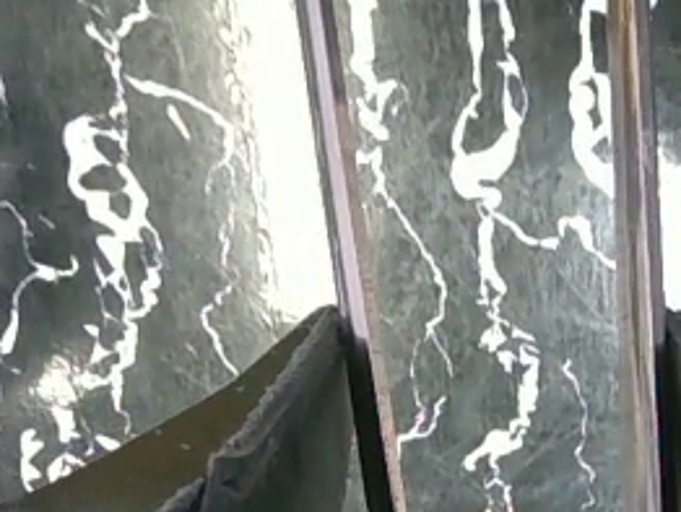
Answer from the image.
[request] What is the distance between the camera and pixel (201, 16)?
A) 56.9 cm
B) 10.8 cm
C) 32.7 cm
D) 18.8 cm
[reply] C) 32.7 cm
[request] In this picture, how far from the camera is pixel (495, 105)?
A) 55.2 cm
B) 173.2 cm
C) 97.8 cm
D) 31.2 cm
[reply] D) 31.2 cm
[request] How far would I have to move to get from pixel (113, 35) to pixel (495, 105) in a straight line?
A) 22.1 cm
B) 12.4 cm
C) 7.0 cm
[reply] B) 12.4 cm
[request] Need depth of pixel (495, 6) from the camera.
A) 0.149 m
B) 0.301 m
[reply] B) 0.301 m
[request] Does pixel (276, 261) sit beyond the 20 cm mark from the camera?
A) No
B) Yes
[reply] B) Yes
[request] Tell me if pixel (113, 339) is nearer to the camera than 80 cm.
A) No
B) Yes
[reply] B) Yes
